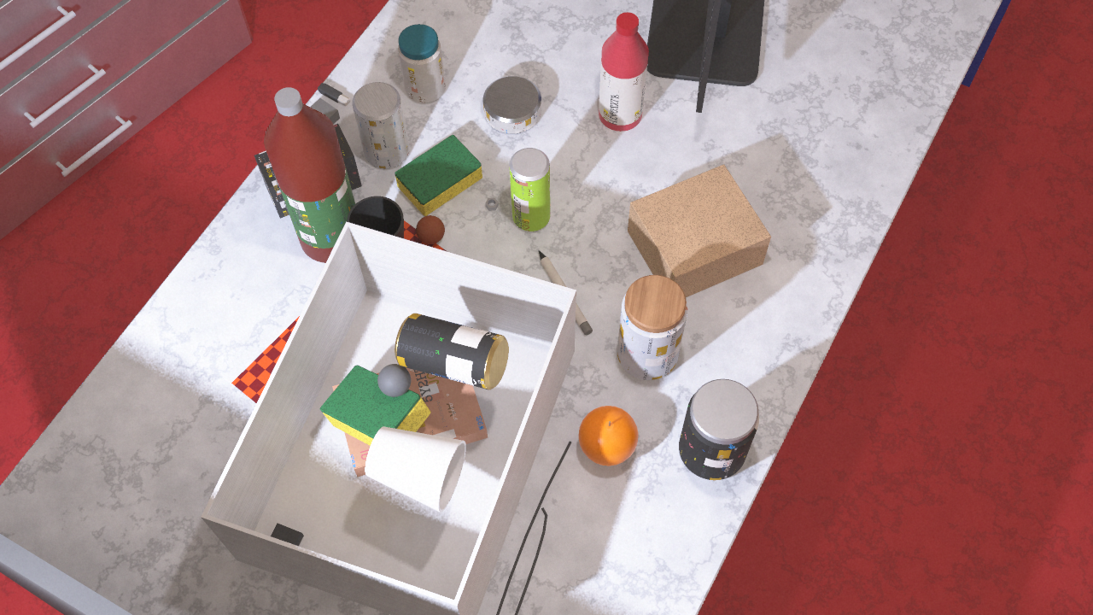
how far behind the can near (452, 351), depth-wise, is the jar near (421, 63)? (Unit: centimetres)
by 31 centimeters
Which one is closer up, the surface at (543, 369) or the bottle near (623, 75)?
That's the surface at (543, 369).
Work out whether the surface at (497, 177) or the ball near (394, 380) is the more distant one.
The surface at (497, 177), it's more distant.
